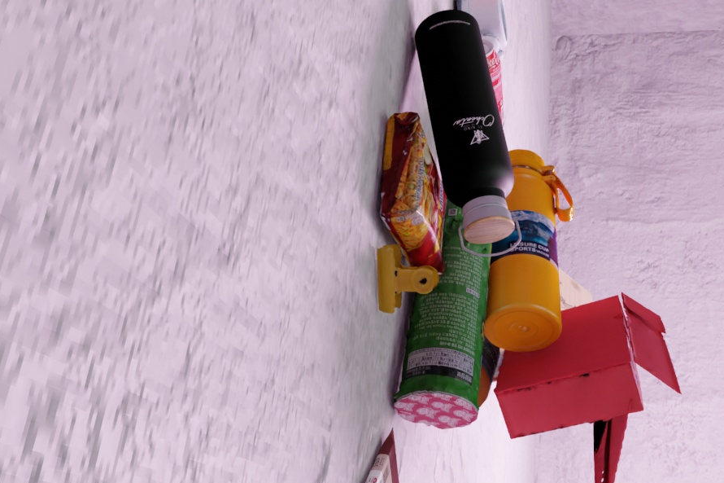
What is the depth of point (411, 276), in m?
0.561
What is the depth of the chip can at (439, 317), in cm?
69.5
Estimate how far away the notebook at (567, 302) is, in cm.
117.8
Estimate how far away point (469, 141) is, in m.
0.619
